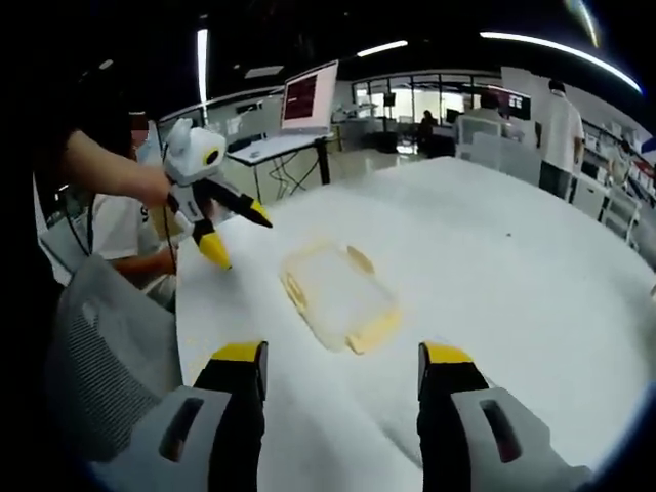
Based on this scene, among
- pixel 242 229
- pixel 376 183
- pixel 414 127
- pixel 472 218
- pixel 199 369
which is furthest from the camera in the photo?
pixel 414 127

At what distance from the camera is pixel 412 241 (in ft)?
1.18

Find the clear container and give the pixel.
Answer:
(333,297)

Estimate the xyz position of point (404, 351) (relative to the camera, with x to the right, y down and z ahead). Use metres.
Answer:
(0.072, 0.106, 0.202)

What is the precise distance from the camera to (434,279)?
281 millimetres

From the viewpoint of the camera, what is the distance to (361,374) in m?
0.19

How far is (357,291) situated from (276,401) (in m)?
0.17

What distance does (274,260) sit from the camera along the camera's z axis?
0.35 meters

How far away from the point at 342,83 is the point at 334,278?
6153 mm

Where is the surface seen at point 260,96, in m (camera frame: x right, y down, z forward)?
(-1.880, -3.853, 4.245)

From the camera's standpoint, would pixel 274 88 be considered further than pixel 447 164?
Yes

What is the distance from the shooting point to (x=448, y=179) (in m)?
0.62

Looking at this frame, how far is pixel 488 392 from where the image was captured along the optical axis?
1.94 inches

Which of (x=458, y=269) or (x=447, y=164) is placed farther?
(x=447, y=164)

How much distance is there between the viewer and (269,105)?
14.300 ft

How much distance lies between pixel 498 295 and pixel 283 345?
0.29 meters

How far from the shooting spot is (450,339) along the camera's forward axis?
202mm

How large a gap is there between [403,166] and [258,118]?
516.6 centimetres
